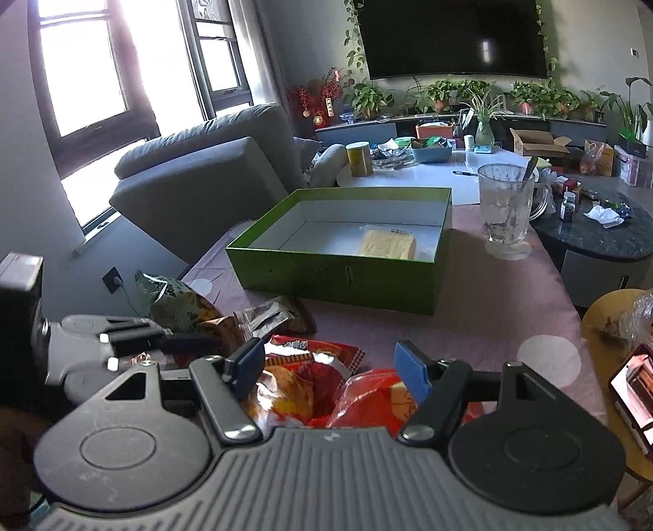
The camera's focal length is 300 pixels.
(1) I want to know how far the point at x=394, y=55 is from the camera.
Options: 96 centimeters | 199 centimeters | 412 centimeters
Solution: 199 centimeters
(2) please estimate depth for the point at x=112, y=89
Options: 99 centimeters | 53 centimeters
Solution: 99 centimeters
(3) what is distance of the point at x=547, y=232 to the camera
Options: 69 centimeters | 97 centimeters
Solution: 69 centimeters
(4) Is the point at x=454, y=160 nearer the camera than the point at x=515, y=62, or is it the reverse?
Options: the point at x=454, y=160 | the point at x=515, y=62
Solution: the point at x=454, y=160
